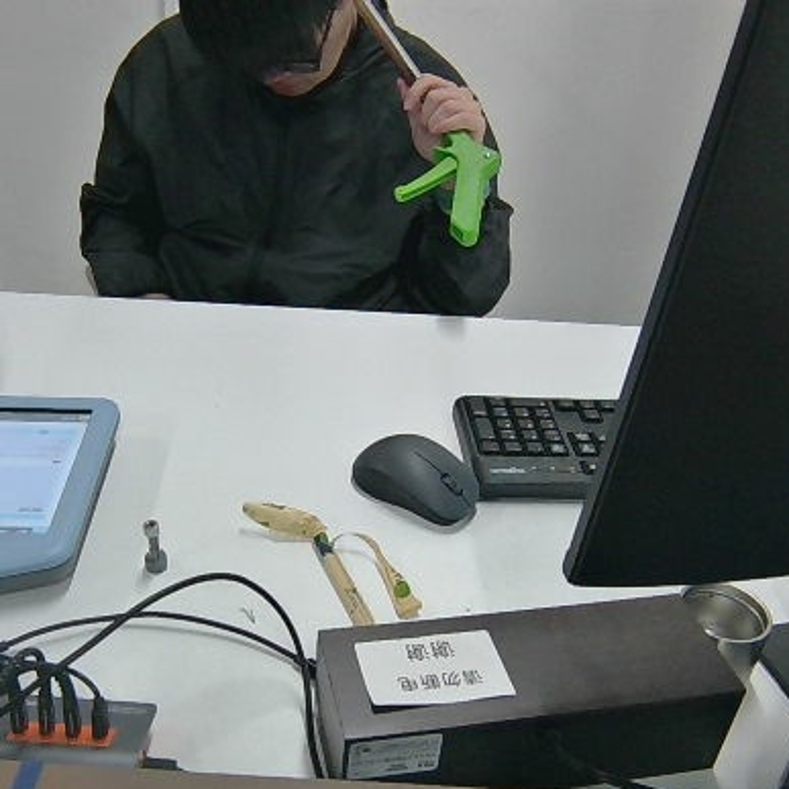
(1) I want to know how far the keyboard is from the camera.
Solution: Roughly 79.3cm
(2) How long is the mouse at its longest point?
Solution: Roughly 9.9cm
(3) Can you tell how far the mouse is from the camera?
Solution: Roughly 73.9cm
